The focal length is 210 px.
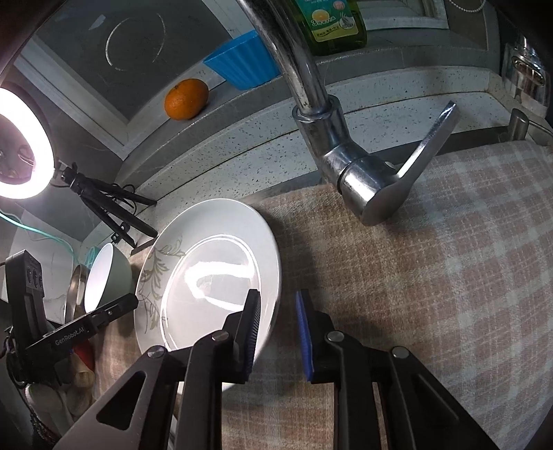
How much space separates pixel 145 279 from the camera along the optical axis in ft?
0.696

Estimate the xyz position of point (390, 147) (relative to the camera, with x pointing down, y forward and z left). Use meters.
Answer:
(-0.107, 0.206, -0.132)

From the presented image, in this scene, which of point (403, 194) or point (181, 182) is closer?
point (403, 194)

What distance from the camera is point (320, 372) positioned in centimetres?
6.5

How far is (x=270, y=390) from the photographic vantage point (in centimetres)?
13.3

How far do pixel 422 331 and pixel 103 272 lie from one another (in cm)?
34.6

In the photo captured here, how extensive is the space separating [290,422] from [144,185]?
1.412 feet

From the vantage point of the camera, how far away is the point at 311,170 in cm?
24.6

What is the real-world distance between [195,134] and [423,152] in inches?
11.94

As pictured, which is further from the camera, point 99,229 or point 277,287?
point 99,229

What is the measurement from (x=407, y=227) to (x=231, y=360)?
0.146 metres

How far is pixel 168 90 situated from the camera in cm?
30.0

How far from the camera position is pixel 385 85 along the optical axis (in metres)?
0.211

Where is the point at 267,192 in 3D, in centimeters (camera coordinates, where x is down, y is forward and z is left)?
(-5.6, 25.2, 1.1)

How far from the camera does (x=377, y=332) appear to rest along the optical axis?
0.400ft

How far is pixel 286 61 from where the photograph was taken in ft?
0.302

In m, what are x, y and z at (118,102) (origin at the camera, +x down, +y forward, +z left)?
(-0.297, 0.290, 0.341)

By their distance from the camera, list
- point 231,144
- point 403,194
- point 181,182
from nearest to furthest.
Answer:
point 403,194
point 231,144
point 181,182

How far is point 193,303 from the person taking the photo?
19.1cm

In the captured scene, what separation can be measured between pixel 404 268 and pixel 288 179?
0.174 metres

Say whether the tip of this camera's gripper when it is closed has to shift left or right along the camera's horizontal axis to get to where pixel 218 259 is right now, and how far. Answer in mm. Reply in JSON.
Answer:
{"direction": "left", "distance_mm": 56}

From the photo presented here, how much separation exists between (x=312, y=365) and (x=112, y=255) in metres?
0.272

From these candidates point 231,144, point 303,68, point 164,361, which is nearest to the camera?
point 164,361

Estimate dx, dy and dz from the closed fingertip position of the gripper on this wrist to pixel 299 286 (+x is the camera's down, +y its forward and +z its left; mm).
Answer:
(-1, 29, -16)

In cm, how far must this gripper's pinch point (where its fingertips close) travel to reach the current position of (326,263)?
4.9

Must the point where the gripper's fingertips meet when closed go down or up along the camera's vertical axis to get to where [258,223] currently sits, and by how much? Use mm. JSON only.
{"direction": "up", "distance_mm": 49}
